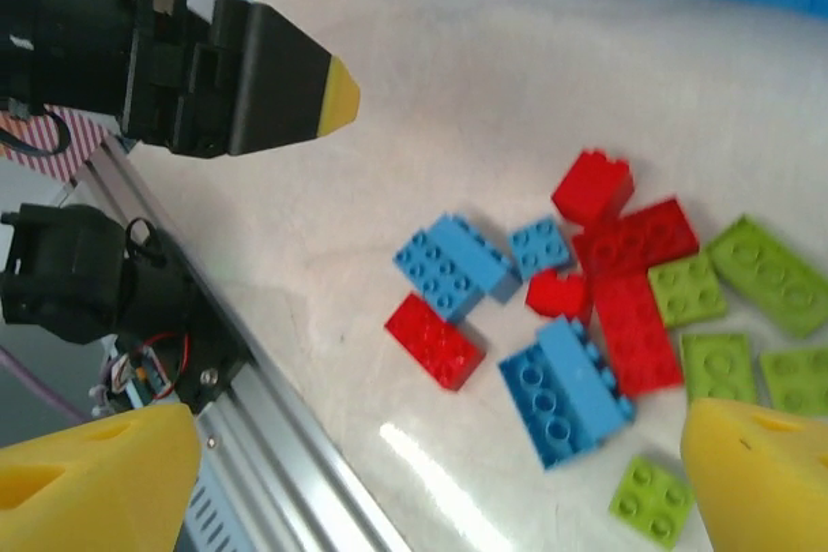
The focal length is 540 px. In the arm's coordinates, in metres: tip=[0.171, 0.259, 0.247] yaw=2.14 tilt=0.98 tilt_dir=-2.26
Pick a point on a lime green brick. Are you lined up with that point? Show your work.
Lime green brick: at (749, 258)
Spot straight below the gripper: (619, 468)
Error right in the picture ≈ 0.084 m
Error up in the picture ≈ 0.100 m
Picture right, in the arm's axes = (cos(yaw), sin(yaw)) = (cos(2.14), sin(2.14)) = (-0.539, 0.842)
Picture up, in the arm's axes = (-sin(yaw), cos(yaw)) = (-0.842, -0.539)
Move = error right × picture right + error up × picture up = 0.084 × (-0.539, 0.842) + 0.100 × (-0.842, -0.539) = (-0.129, 0.017) m
Target = tip + move = (0.171, 0.259) + (-0.129, 0.017) = (0.042, 0.276) m
Length of the move = √((-0.129)² + 0.017²) = 0.130 m
Lined up (within 0.02 m)? 0.130 ≥ 0.02, so no
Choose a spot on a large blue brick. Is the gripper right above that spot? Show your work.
Large blue brick: at (450, 292)
Spot straight below the gripper: (619, 468)
Error right in the picture ≈ -0.088 m
Error up in the picture ≈ 0.106 m
Picture right, in the arm's axes = (cos(yaw), sin(yaw)) = (cos(2.14), sin(2.14)) = (-0.539, 0.842)
Picture up, in the arm's axes = (-sin(yaw), cos(yaw)) = (-0.842, -0.539)
Move = error right × picture right + error up × picture up = -0.088 × (-0.539, 0.842) + 0.106 × (-0.842, -0.539) = (-0.042, -0.131) m
Target = tip + move = (0.171, 0.259) + (-0.042, -0.131) = (0.129, 0.128) m
Length of the move = √((-0.042)² + (-0.131)²) = 0.138 m
Lined up (within 0.02 m)? 0.138 ≥ 0.02, so no
